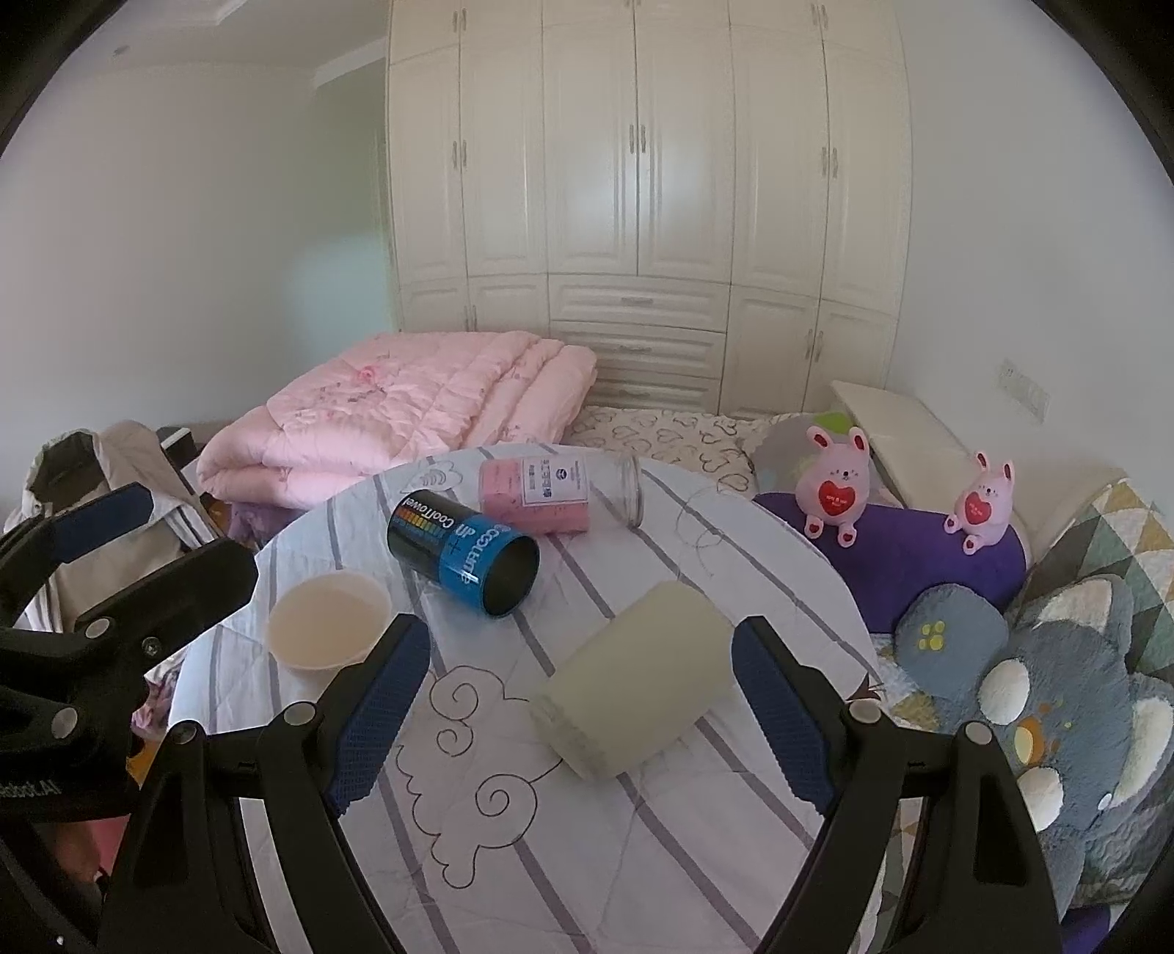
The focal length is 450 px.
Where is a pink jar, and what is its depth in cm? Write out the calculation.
Location: (572, 492)
Edges: (480, 501), (640, 486)
Size in pixels = sqrt((640 - 480)^2 + (501 - 486)^2) = 161 px
Physical size ≈ 12.9 cm
Depth = focal length * physical size / size in pixels = 450 * 12.9 / 161 = 36.1 cm
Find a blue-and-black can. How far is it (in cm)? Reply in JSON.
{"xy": [478, 558], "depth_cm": 29.1}
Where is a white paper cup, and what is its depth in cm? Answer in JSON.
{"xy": [328, 621], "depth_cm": 20.0}
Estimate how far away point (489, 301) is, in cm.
190.6
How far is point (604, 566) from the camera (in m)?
0.360
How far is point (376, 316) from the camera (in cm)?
287.0
